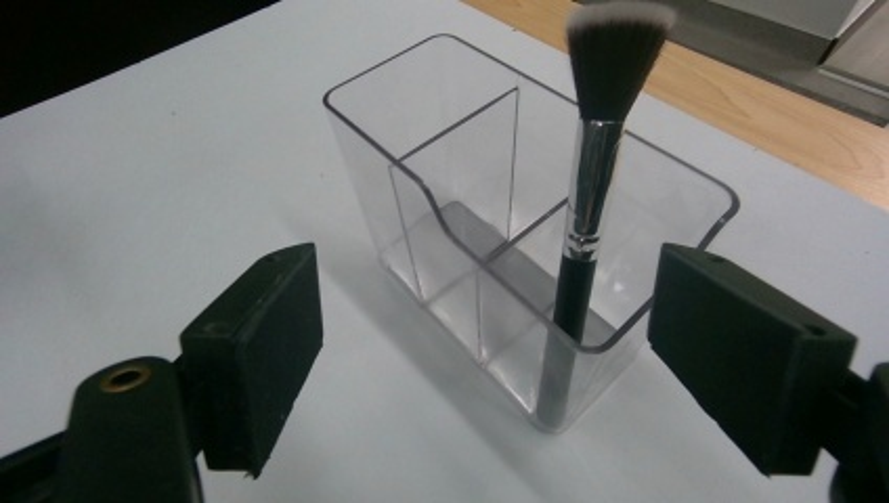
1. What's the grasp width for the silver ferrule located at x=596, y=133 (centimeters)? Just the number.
1.1
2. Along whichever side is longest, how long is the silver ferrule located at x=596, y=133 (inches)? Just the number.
1.7
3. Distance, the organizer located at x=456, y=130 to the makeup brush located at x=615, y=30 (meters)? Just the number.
0.060
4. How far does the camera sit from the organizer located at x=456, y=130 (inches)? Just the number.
6.2
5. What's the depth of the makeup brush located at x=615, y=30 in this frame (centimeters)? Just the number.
11.6
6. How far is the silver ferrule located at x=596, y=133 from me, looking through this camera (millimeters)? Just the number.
132
